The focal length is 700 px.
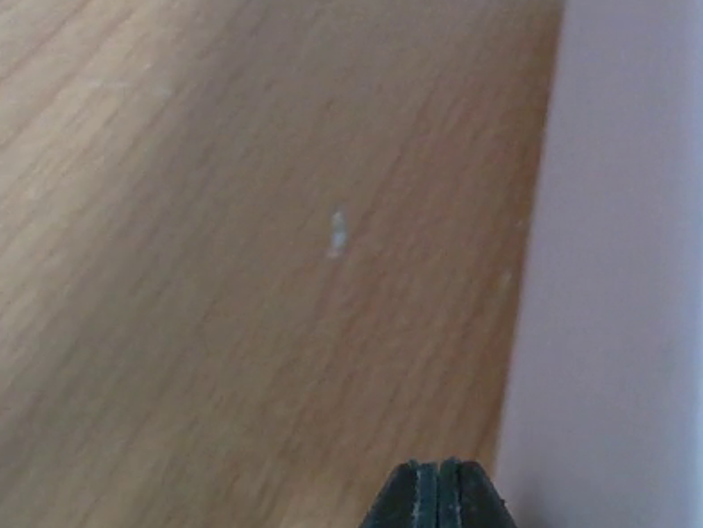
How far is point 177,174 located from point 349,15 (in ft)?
0.174

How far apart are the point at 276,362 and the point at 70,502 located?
0.127ft

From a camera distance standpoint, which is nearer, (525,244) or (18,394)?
(18,394)

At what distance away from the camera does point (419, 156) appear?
14.7cm

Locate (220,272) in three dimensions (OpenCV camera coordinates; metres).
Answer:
(-0.024, 0.002, 0.132)

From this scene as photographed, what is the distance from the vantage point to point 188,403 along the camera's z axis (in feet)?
0.406

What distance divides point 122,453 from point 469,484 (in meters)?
0.063

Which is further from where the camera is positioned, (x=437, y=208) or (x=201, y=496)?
(x=437, y=208)

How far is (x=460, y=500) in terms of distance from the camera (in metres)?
0.080

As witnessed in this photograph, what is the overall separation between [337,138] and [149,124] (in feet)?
0.119

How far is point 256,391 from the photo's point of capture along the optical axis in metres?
0.127

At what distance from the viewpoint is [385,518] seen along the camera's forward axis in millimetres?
77

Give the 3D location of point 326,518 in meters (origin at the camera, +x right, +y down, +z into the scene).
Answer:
(-0.004, 0.044, 0.122)

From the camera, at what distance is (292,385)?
0.128 metres

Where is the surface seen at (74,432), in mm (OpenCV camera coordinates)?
(-45, 27, 119)

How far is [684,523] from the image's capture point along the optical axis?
0.060 metres

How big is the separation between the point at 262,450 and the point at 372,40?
0.291 ft

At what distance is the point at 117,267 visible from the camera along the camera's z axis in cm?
12.8

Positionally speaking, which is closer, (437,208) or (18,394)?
(18,394)

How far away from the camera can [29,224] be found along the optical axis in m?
0.128

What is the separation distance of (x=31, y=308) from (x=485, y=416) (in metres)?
0.083
